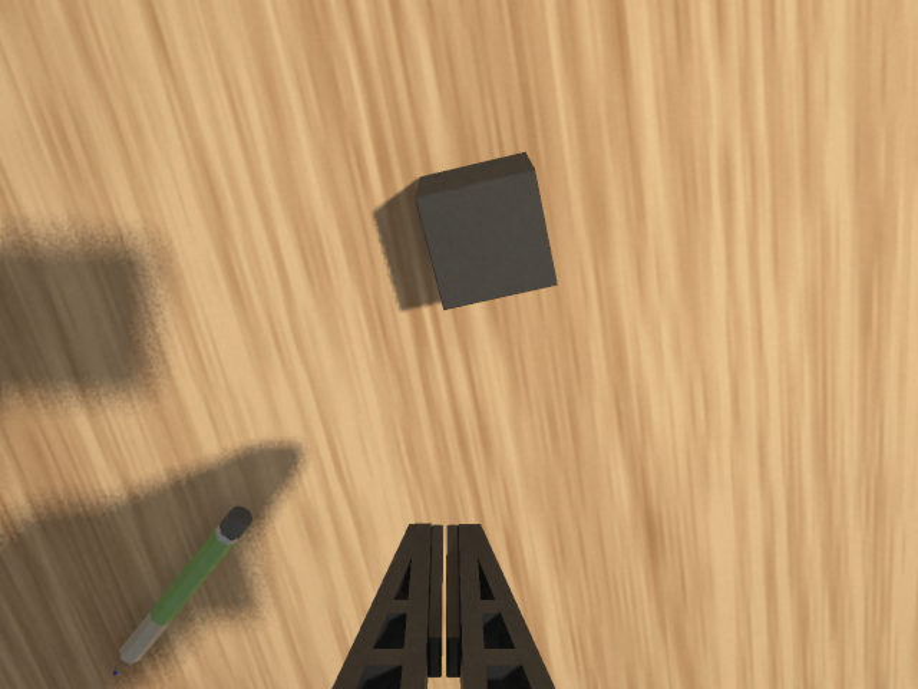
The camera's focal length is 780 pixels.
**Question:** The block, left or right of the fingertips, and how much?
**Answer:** The off-center distance of the block from the gripper centerline is 0.011 m to the right.

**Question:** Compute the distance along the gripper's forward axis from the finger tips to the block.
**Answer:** The block lies ahead of the gripper tips, along the gripper axis, by 0.085 m.

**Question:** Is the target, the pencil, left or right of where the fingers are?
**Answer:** To reach the pencil, the hand has to go left.

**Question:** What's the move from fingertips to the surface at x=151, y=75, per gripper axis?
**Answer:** For the tool tip to get to the surface at x=151, y=75, move it 0.085 m to the left, 0.080 m up and 0.117 m forward.

